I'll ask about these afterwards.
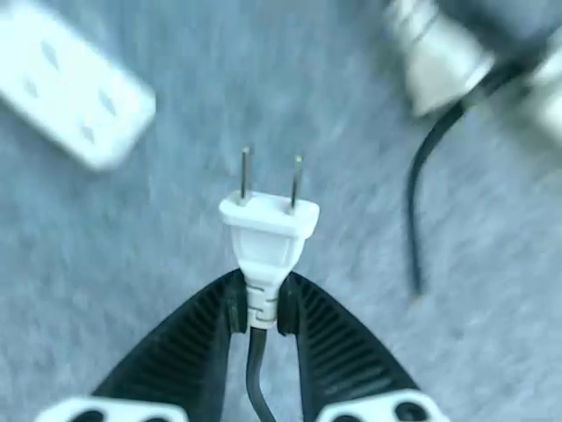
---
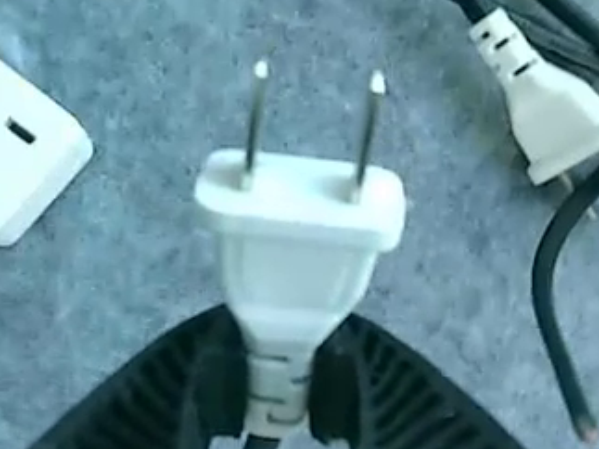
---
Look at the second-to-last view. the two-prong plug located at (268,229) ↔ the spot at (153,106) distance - 7.5 cm
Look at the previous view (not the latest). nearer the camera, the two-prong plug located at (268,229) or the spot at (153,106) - the two-prong plug located at (268,229)
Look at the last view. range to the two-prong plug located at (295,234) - 10.8 cm
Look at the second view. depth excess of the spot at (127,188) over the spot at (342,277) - 6.8 cm
